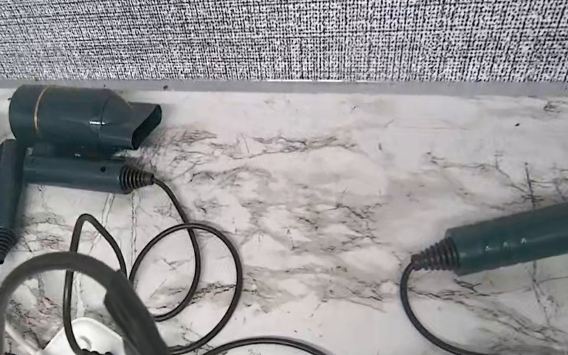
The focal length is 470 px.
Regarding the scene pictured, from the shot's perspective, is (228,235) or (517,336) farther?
(228,235)

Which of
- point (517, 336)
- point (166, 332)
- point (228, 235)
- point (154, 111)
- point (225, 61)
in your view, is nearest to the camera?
point (517, 336)

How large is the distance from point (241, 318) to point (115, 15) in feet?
1.26

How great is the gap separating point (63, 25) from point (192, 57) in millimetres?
176

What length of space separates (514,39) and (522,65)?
25mm

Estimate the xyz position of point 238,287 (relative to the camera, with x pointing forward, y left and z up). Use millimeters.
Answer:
(394, 40, -88)

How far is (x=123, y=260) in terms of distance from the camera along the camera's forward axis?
1.397 feet

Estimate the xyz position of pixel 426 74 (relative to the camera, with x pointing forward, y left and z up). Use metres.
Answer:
(0.518, -0.134, 0.090)

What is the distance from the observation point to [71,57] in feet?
2.06

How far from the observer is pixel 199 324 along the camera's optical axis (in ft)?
1.25

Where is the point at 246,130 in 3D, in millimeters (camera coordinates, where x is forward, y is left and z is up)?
(516, 44, 45)

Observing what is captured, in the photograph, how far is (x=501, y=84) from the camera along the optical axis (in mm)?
501

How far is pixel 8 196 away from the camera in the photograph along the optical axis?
18.11 inches

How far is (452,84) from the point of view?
0.51 m

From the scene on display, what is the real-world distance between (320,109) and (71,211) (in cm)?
28.2

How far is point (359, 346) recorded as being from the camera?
14.04 inches

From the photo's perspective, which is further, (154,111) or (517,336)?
(154,111)

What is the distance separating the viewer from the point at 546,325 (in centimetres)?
35.7

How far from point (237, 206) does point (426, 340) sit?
198mm

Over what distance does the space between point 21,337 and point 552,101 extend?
20.48 inches

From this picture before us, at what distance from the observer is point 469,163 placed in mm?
457

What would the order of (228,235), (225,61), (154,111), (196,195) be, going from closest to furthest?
(228,235)
(196,195)
(154,111)
(225,61)

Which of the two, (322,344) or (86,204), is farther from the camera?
(86,204)
